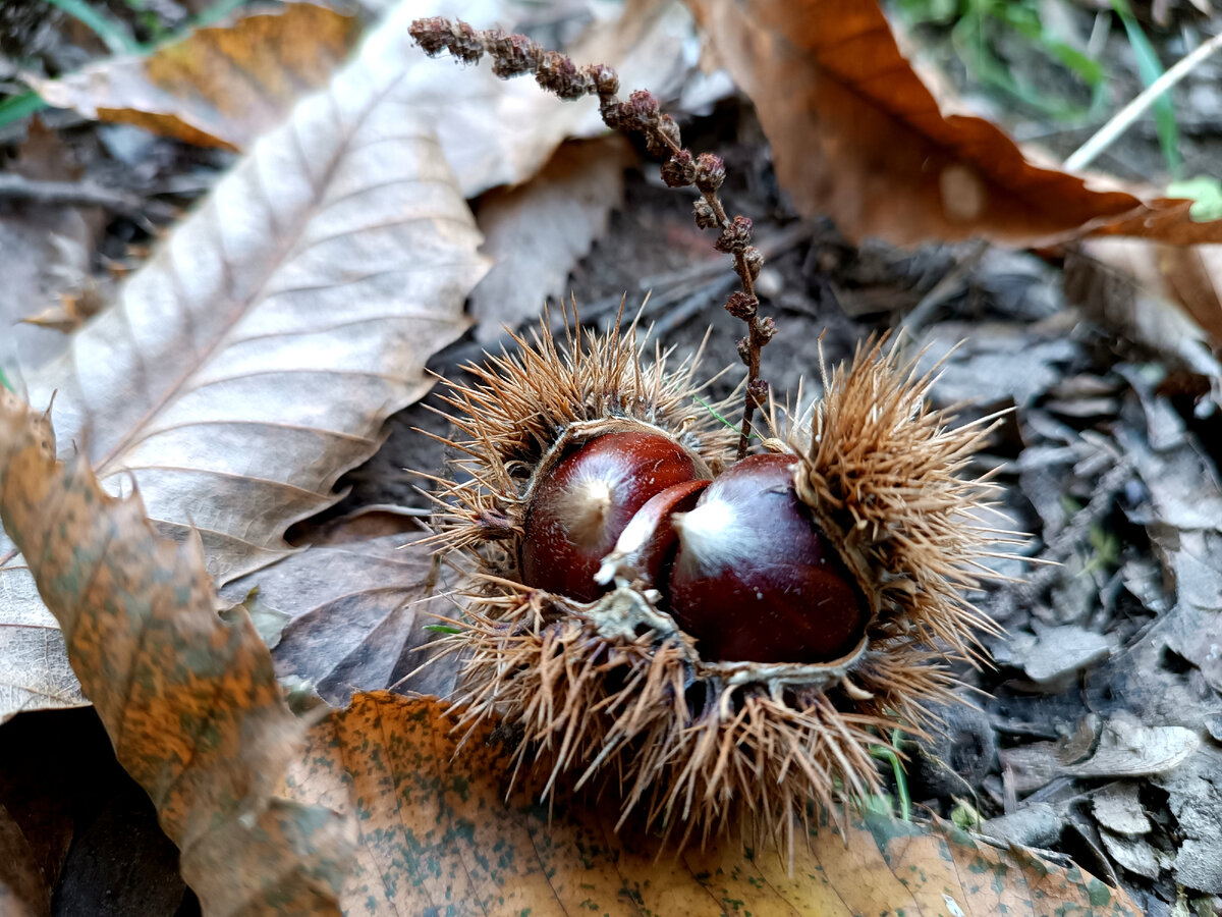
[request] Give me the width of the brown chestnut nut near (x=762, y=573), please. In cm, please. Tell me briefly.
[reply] I'd say 2.8 cm.
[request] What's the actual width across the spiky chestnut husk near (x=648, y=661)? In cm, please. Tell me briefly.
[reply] Maybe 7.3 cm.
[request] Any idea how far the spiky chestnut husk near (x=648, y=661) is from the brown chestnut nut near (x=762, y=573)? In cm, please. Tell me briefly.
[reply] I get 2.0 cm.
